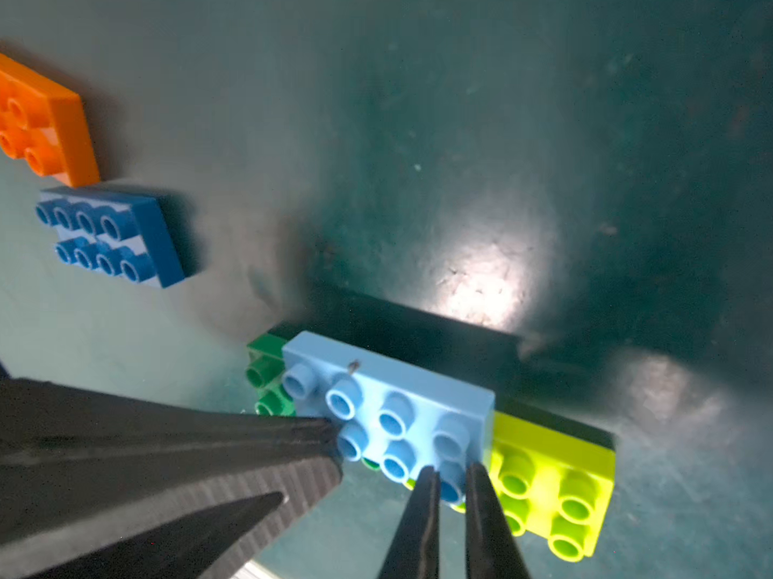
* **sideways move to the lime brick at [551, 480] (mm; count right as positive):** +30
* **the dark blue brick at [109, 234] left-right relation to gripper:** left
* **planar end effector move to the orange brick at [14, 106] (mm; use signs: + is right and up):** [-156, +84]
* **the dark blue brick at [109, 234] up/down from approach axis (gripper frame) (mm; use signs: + is up):** +45
* **the orange brick at [14, 106] forward distance from tips along the approach axis (mm):** 82
* **remaining end effector advance to the dark blue brick at [109, 234] (mm):** 63
